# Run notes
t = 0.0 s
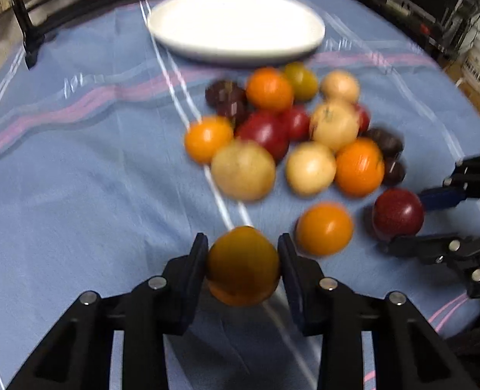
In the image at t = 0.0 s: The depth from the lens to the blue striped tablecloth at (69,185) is 17 cm.
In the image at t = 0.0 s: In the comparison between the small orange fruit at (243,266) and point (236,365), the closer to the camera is the small orange fruit at (243,266).
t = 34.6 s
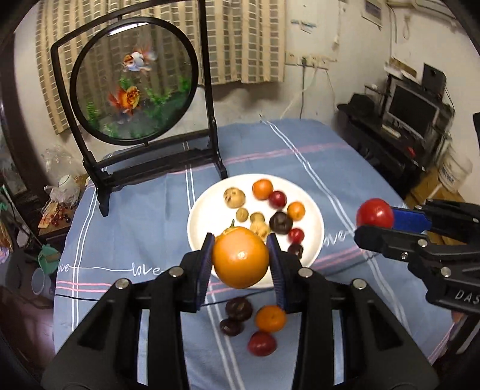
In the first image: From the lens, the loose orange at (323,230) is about 14 cm away.
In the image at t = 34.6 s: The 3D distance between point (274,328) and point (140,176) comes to 46 cm.
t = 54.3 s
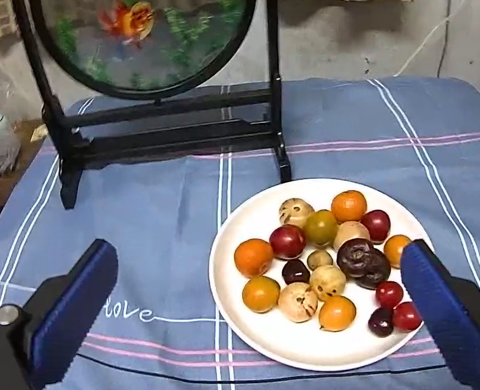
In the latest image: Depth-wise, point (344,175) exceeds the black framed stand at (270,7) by 10 cm.
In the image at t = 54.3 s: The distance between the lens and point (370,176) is 48 cm.
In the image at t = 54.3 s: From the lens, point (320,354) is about 32 cm away.
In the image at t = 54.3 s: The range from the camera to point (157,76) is 46 cm.
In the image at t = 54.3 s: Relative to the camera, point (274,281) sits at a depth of 36 cm.
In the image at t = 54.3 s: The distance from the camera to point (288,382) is 31 cm.
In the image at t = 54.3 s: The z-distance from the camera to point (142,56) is 43 cm.
